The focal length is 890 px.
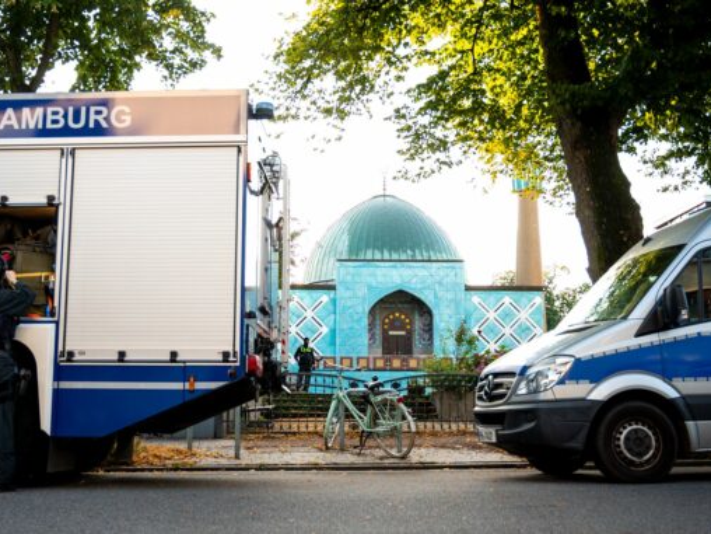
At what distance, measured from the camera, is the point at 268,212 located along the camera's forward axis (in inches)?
369

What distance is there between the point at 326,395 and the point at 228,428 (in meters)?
1.78

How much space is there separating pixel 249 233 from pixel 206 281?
64cm

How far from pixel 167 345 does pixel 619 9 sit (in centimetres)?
870

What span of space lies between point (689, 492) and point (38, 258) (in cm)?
620

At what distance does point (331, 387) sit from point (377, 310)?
2410cm

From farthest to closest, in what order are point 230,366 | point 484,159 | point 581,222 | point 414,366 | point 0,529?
1. point 414,366
2. point 484,159
3. point 581,222
4. point 230,366
5. point 0,529

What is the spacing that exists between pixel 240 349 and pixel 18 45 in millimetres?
10925

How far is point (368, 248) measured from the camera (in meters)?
43.8

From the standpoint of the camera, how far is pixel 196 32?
63.1ft

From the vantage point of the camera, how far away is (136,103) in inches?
331

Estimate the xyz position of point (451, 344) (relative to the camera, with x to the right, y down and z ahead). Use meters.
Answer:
(3.99, 3.21, 37.38)

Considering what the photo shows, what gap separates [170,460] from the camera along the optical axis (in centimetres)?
1087

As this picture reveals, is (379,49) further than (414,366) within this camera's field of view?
No

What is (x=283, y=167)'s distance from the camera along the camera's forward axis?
9856 mm

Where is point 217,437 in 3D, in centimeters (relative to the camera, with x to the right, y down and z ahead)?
(-228, 283, 1473)

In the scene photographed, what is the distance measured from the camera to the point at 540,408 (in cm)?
807

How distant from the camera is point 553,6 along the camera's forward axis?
12670 millimetres

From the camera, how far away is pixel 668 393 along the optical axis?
8.02m

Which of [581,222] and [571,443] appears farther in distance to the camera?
[581,222]

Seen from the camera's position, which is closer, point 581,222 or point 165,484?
point 165,484

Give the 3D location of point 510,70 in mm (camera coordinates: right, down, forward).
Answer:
(3135, -3975, 18221)

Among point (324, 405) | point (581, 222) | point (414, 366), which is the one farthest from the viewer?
point (414, 366)
